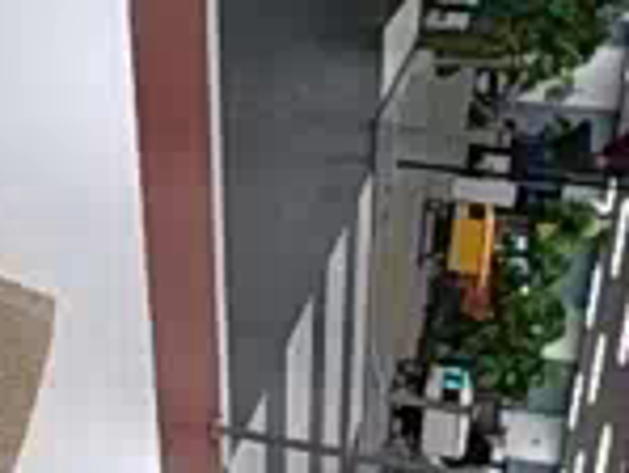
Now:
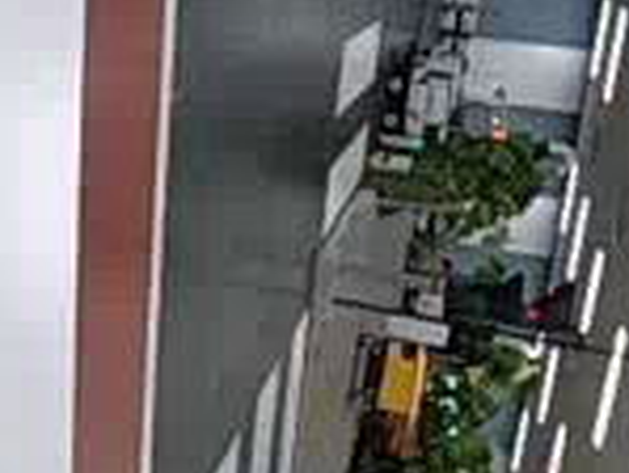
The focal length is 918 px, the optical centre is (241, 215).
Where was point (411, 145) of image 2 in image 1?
[467, 1]
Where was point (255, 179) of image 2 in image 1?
[308, 41]
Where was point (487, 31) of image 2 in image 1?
out of view
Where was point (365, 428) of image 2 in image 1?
[436, 291]
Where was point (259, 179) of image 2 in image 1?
[311, 46]
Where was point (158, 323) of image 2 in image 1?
[222, 188]
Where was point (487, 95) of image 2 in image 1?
out of view
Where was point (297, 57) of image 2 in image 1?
out of view
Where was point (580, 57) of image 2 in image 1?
out of view
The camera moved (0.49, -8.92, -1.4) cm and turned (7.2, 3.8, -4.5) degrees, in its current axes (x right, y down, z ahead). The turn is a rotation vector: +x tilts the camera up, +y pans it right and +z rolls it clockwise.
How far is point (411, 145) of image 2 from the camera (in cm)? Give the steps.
Same point in image 1: (467, 1)
Lens distortion: small
Corrected for the turn = (467, 1) rotated by (-7.2, -3.8, 4.5) degrees = (411, 137)
Parallax in y = 137 - 145 = -8 px, too small to triangulate
Depth by eye ~ 945.5 cm
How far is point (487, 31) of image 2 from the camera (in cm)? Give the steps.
Same point in image 1: out of view, so can't triangulate
Depth by eye ~ 1342.2 cm
